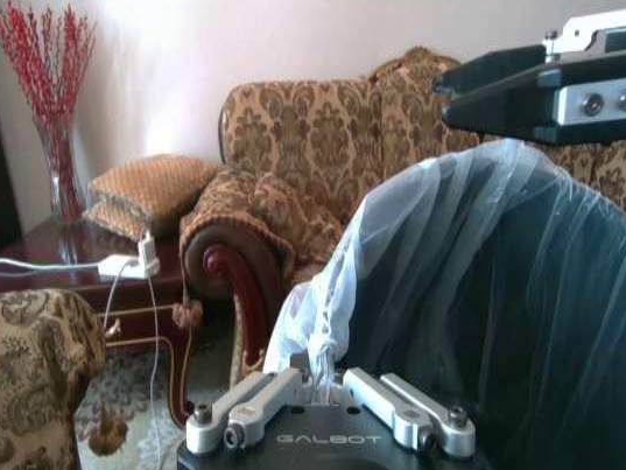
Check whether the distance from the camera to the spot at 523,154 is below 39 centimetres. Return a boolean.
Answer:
true
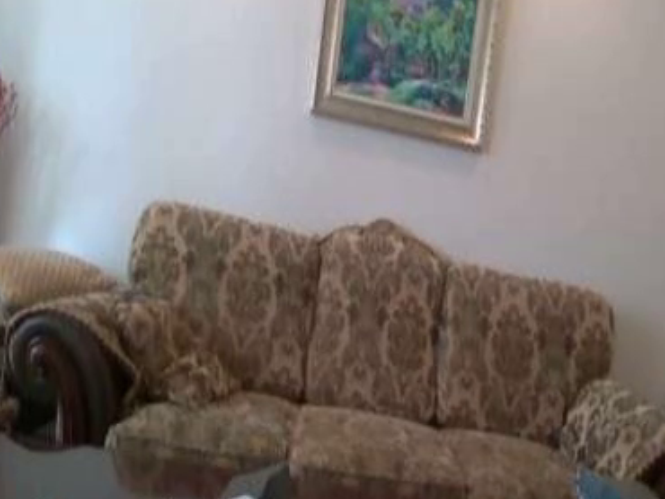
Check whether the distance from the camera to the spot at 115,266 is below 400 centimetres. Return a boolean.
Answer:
true
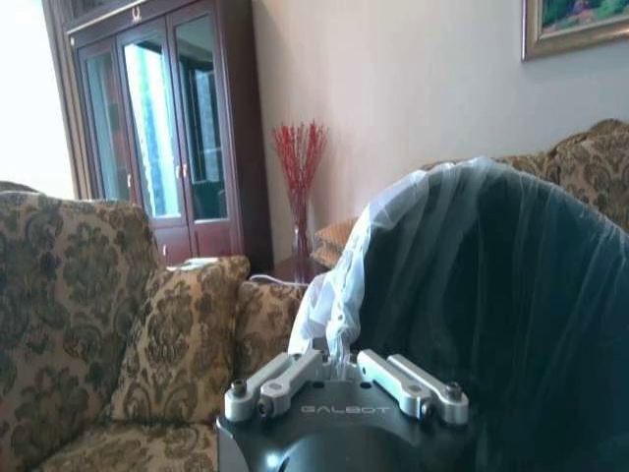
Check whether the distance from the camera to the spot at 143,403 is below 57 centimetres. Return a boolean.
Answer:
false
